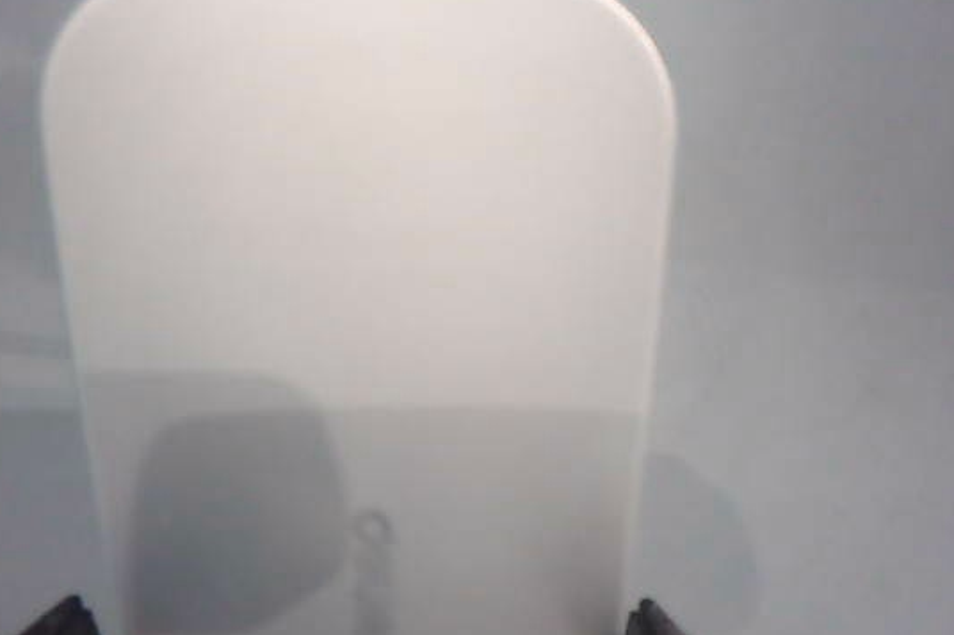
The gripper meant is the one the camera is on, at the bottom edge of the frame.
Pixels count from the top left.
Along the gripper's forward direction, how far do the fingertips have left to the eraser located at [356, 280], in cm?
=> The eraser located at [356, 280] lies ahead of the gripper tips, along the gripper axis, by 1.8 centimetres.
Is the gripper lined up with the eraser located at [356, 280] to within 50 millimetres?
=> yes
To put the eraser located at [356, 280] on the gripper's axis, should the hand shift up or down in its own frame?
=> In gripper coordinates, the vertical direction toward the eraser located at [356, 280] is up.
